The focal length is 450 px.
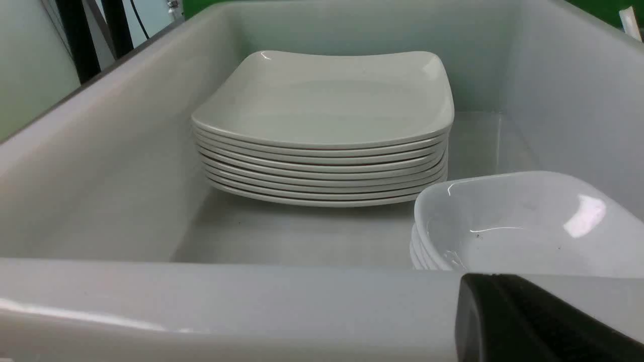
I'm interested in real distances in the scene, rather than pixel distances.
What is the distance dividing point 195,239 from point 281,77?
23.6 centimetres

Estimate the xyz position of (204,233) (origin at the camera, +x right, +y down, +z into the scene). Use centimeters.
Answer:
(-10.6, 4.1, 40.6)

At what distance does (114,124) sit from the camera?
1.016 feet

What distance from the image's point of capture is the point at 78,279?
14.3 cm

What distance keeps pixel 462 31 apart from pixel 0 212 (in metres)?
0.512

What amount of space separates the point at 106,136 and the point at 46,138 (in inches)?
2.02

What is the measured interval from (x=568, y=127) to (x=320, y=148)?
23.3 centimetres

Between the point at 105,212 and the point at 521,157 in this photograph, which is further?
the point at 521,157

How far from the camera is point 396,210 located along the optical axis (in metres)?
0.422

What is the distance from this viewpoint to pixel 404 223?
1.329 ft

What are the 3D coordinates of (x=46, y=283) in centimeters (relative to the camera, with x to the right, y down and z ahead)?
(-8.6, 3.0, 14.2)

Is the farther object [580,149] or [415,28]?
[415,28]

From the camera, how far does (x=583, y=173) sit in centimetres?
38.5

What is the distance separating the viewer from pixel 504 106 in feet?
1.915

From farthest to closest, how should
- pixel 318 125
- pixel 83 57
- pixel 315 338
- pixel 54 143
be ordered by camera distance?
pixel 83 57 > pixel 318 125 > pixel 54 143 > pixel 315 338

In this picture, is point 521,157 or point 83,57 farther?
point 83,57

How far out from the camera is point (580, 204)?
10.83 inches

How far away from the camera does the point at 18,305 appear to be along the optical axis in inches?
5.32

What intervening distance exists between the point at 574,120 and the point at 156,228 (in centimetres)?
37.0

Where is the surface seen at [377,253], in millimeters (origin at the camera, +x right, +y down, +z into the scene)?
(44, 55, 372)

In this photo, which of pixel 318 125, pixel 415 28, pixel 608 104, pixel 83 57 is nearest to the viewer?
pixel 608 104

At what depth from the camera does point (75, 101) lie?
29.2cm

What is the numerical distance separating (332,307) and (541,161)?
0.408m
